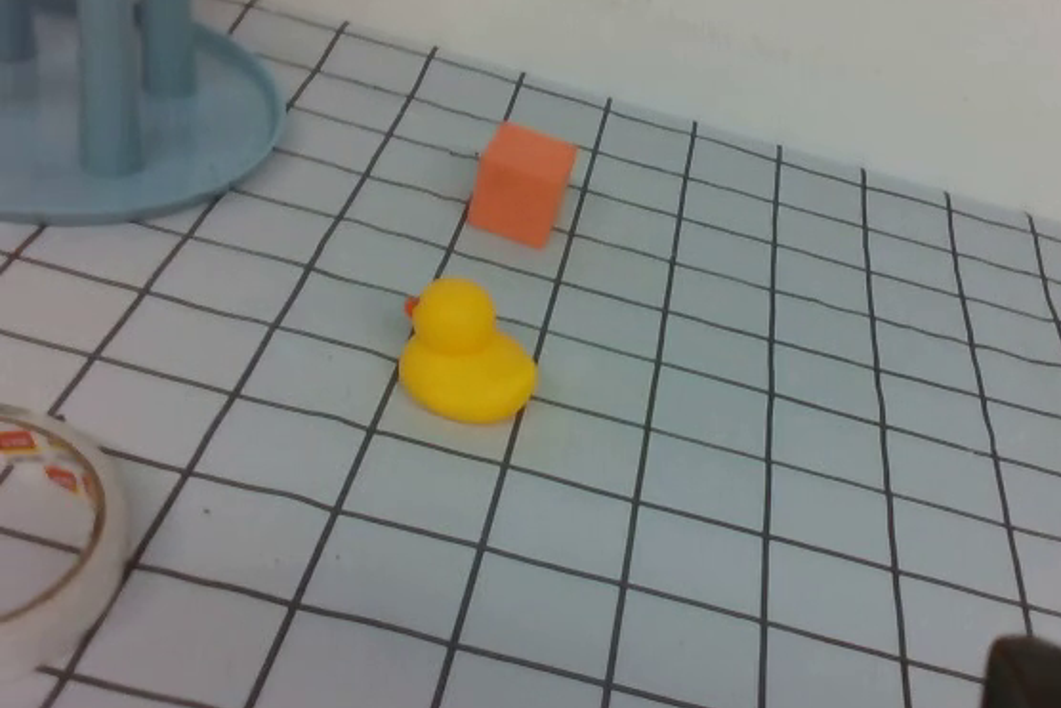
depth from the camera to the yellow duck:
0.404 m
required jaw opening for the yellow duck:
0.040 m
